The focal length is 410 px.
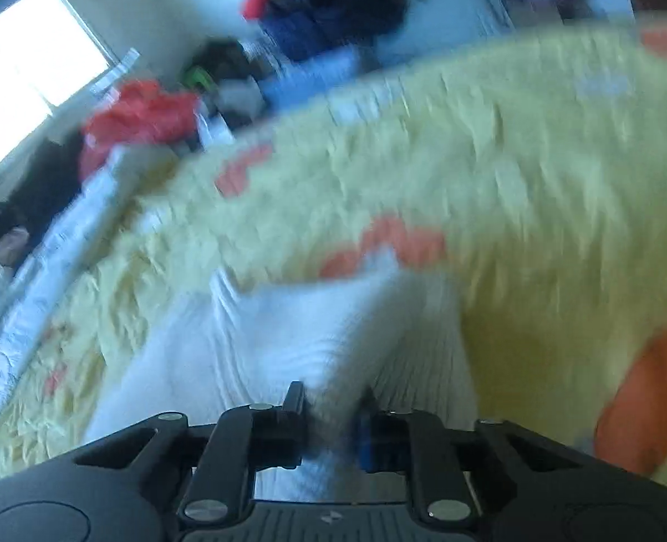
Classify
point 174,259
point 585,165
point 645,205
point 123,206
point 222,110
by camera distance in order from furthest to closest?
1. point 222,110
2. point 123,206
3. point 174,259
4. point 585,165
5. point 645,205

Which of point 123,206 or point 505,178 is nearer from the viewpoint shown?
point 505,178

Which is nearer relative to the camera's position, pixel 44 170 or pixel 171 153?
pixel 171 153

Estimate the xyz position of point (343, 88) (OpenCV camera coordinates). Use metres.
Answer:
(0.016, -0.270, 0.570)

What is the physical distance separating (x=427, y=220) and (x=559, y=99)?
0.571 feet

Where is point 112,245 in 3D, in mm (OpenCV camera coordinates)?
(-359, -44, 604)

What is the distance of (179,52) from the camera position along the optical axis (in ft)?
7.85

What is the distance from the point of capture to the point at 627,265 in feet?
0.58

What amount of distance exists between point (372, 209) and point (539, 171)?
0.14m

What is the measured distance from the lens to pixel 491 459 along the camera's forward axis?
0.229 ft

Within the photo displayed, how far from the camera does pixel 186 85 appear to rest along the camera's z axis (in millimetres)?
2131

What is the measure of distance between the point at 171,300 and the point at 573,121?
40.5 cm

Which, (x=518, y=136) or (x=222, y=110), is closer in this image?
(x=518, y=136)

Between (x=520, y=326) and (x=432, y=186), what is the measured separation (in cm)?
15.0

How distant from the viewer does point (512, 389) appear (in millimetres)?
174

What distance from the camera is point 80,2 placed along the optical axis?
71.20 inches

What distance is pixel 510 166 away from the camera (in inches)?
10.85

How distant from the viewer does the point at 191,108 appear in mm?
863

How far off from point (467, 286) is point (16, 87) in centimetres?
250.9

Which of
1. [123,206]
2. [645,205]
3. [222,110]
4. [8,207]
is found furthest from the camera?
[8,207]

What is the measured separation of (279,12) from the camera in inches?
54.19

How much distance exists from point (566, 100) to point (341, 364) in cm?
31.9

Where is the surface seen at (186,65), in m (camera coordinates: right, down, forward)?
(-0.958, -1.367, 2.359)
